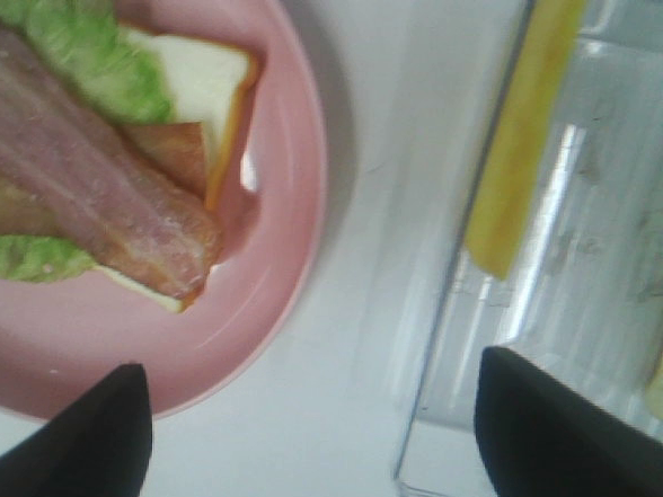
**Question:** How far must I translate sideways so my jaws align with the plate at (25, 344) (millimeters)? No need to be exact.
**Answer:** left: 126 mm

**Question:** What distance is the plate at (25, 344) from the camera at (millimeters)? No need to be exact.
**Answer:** 264 mm

